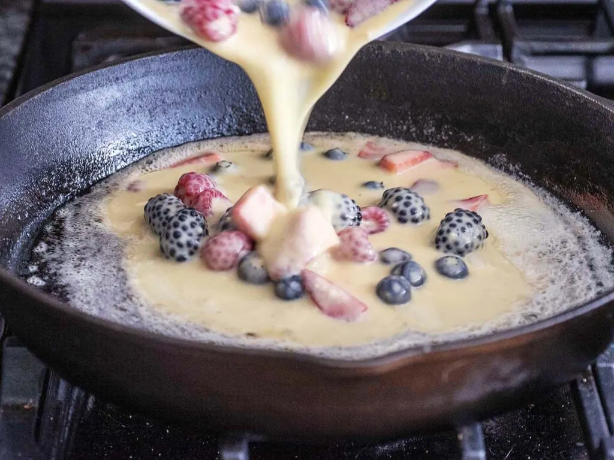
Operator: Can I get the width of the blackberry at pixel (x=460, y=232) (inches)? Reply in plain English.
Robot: For the blackberry at pixel (x=460, y=232), the width is 0.9 inches.
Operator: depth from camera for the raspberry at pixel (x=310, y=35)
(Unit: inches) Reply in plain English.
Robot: The estimated depth of the raspberry at pixel (x=310, y=35) from the camera is 20.5 inches.
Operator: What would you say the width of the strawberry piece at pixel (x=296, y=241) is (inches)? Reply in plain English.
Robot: Edge to edge, the strawberry piece at pixel (x=296, y=241) spans 0.9 inches.
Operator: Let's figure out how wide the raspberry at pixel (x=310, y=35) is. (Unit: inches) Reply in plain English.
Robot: The span of the raspberry at pixel (x=310, y=35) from edge to edge is 0.9 inches.
